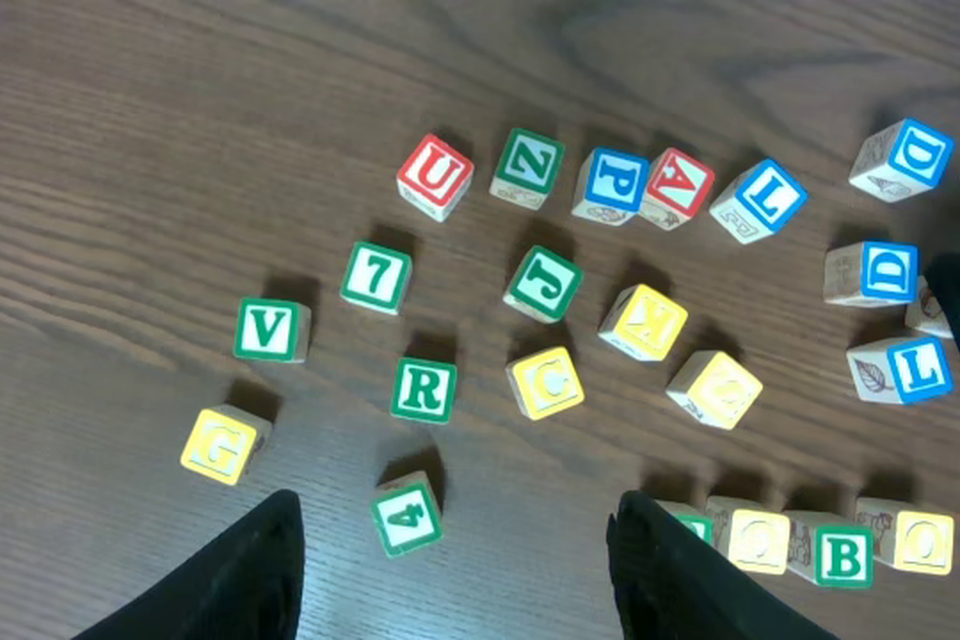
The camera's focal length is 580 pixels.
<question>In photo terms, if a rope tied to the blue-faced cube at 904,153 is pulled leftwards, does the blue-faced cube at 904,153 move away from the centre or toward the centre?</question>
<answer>toward the centre</answer>
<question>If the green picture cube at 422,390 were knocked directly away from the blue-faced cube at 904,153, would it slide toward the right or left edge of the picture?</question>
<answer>left</answer>
